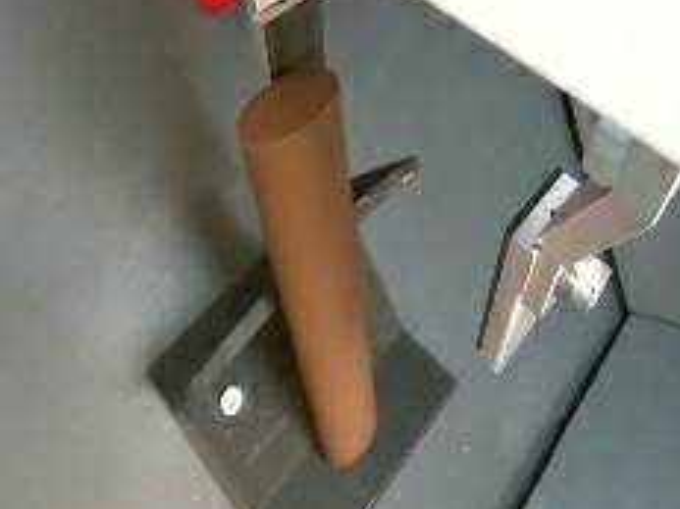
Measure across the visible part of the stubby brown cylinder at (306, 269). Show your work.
Real size ≈ 2.9 cm
Edges: (274, 274), (356, 263)
Size in pixels = sqrt((356 - 274)^2 + (274 - 263)^2) = 83 px
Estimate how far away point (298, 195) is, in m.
0.13
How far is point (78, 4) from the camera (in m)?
0.19
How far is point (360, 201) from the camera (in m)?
0.19
